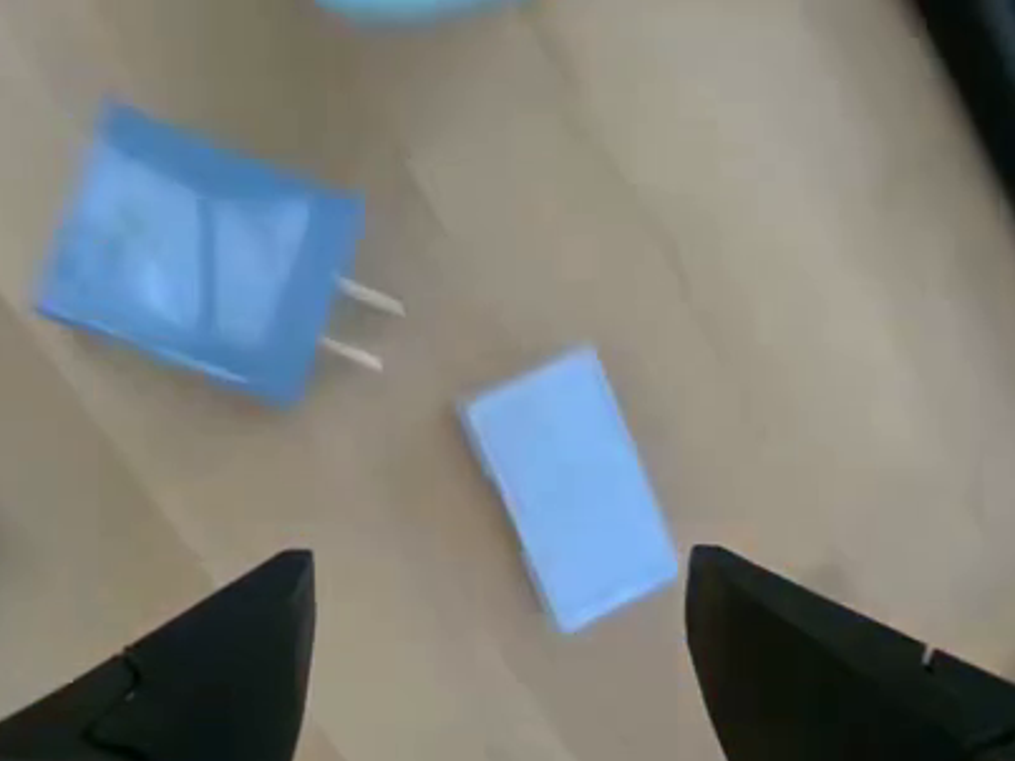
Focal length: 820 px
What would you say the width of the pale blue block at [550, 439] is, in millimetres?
34 mm
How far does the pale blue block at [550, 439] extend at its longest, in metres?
0.061 m
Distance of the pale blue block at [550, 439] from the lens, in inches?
7.6 in
